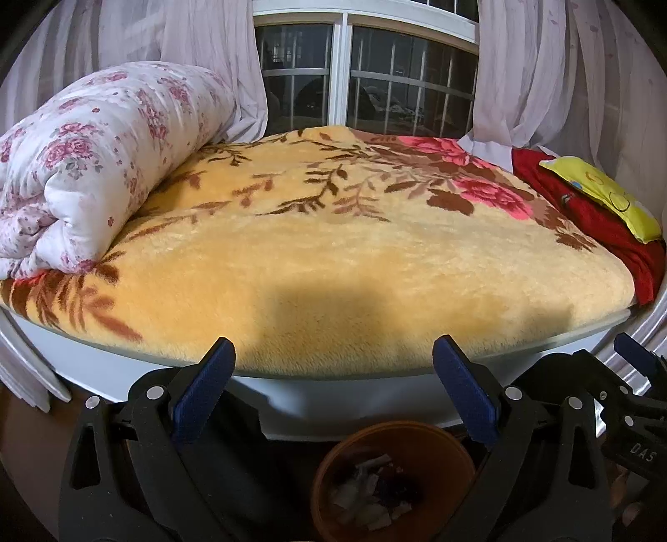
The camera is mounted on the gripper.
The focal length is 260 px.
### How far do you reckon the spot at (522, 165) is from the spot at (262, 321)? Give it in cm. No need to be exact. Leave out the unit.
83

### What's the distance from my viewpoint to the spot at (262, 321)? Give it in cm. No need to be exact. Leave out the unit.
18

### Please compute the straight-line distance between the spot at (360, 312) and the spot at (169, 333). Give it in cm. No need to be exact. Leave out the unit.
15

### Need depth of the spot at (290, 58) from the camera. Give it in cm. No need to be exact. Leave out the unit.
62

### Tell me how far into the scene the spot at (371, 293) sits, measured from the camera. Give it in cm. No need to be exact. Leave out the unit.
20

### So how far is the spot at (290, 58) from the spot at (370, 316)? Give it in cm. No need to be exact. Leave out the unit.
87

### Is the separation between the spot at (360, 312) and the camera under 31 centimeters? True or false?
True.

